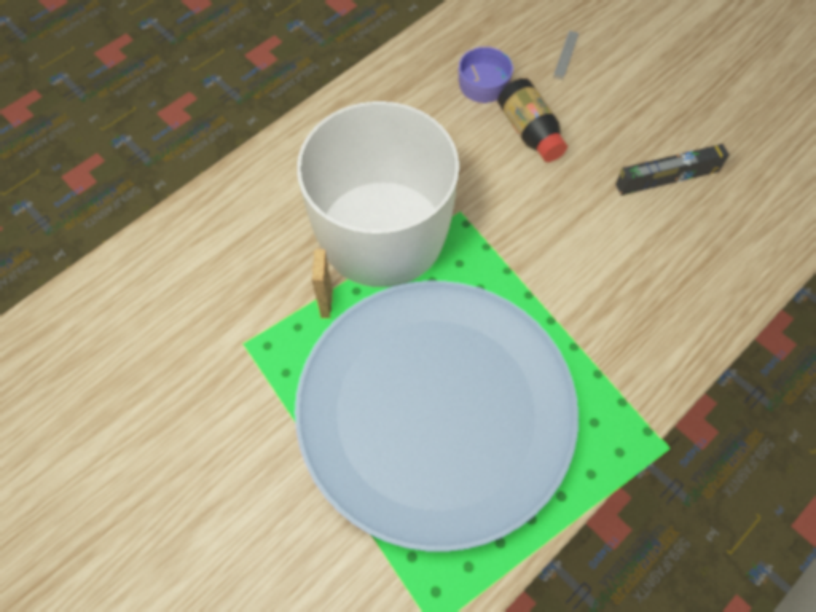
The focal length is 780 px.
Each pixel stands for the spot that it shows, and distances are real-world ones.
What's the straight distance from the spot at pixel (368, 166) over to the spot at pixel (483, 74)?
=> 19.9 cm
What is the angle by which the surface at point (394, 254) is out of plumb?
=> 2°
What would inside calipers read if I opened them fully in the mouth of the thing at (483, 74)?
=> 5.8 cm
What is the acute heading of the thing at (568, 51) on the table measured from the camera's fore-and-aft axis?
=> 19°
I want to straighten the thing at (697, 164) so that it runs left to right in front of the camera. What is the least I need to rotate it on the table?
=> 16°
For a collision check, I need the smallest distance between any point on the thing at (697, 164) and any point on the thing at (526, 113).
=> 6.1 cm
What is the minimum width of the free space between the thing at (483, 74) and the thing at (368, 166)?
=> 13.4 cm
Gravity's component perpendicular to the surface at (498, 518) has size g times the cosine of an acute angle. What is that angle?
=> 25°
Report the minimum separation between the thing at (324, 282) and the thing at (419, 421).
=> 1.2 cm
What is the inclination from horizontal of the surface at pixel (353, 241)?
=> 89°
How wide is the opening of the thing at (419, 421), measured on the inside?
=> 24.8 cm
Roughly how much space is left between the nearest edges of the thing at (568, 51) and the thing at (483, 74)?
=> 5.1 cm
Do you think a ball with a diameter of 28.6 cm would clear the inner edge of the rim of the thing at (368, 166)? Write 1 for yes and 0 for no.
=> 0
